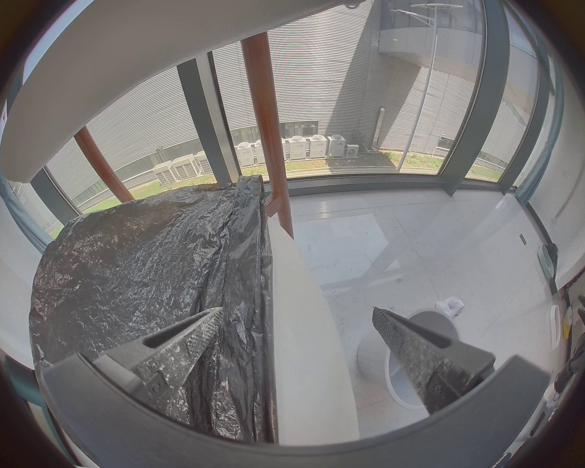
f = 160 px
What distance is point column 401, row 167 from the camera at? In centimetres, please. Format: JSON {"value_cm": 83.5}
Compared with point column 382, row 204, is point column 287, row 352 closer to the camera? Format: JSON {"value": true}
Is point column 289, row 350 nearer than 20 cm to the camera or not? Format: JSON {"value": true}
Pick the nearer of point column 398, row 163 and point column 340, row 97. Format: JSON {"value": "point column 340, row 97"}
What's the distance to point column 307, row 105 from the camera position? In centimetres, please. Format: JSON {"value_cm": 55.6}
